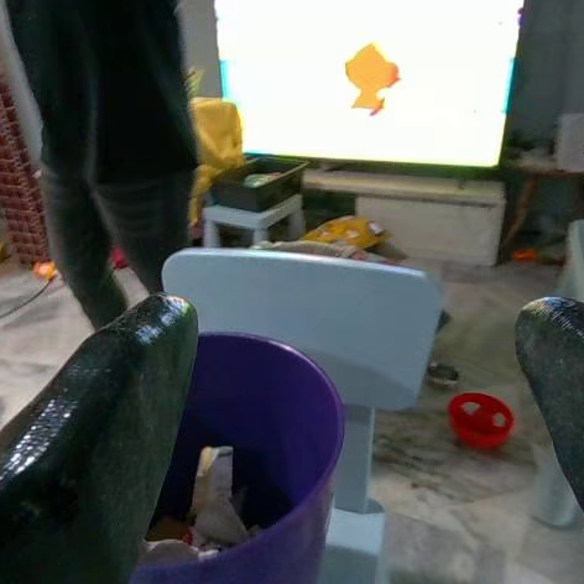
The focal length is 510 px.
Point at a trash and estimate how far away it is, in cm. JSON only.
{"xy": [208, 505], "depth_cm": 56.5}
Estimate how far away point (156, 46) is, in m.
0.853
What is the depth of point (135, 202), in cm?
89.9
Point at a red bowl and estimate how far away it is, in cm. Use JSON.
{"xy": [480, 417], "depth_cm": 120.8}
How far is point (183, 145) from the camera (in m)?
0.895
